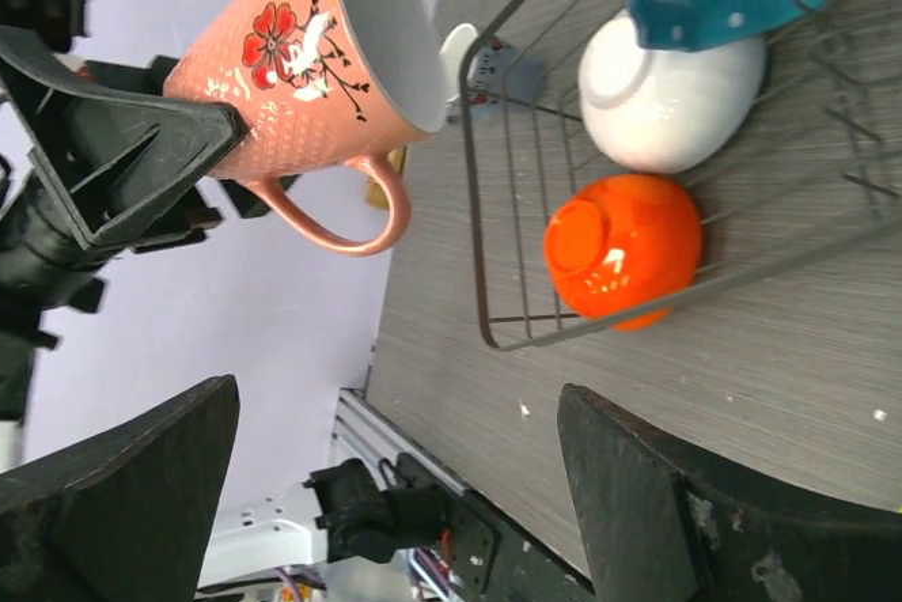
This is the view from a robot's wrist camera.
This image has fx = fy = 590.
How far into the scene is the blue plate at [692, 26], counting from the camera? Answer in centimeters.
30.4
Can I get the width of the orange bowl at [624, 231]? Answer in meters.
0.099
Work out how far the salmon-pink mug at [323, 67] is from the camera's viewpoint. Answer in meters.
0.200
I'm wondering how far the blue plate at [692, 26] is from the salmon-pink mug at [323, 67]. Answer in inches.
8.5
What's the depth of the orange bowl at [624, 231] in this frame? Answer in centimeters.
37.0
